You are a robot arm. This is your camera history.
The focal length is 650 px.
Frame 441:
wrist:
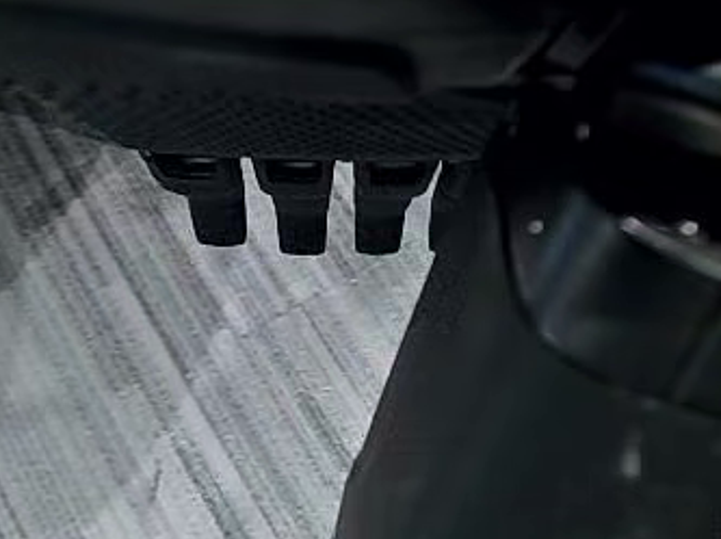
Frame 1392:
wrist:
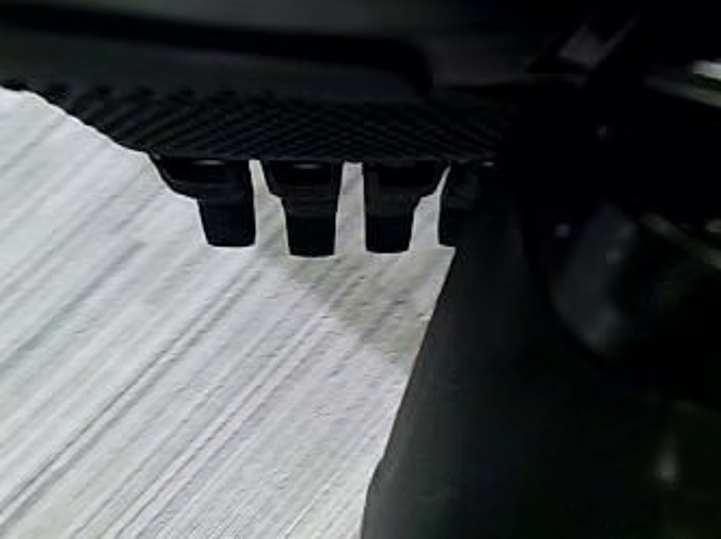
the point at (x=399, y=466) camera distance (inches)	2.8
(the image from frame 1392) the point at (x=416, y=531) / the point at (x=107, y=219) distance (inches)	30.8
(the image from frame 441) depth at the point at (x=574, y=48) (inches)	2.3
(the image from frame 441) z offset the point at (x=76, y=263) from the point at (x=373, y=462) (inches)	23.5
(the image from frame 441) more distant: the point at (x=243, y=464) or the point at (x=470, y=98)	point at (x=243, y=464)
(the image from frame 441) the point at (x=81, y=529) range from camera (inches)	22.7
